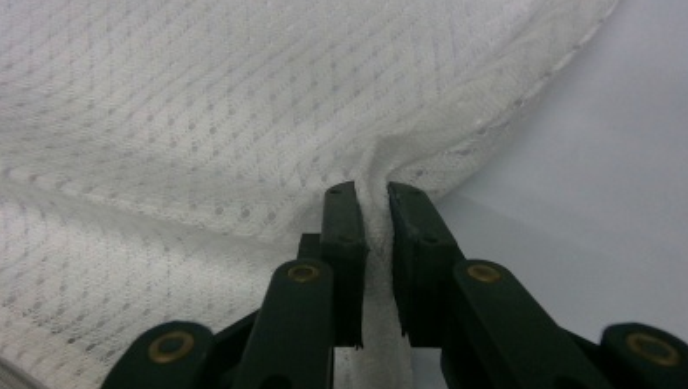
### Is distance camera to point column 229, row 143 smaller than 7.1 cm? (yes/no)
no

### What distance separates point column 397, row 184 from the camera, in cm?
about 10.3 cm

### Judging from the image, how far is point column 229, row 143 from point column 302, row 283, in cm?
about 7.6 cm

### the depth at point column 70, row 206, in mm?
about 129 mm

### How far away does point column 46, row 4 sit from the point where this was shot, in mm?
about 134 mm

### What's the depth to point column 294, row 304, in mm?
about 62 mm

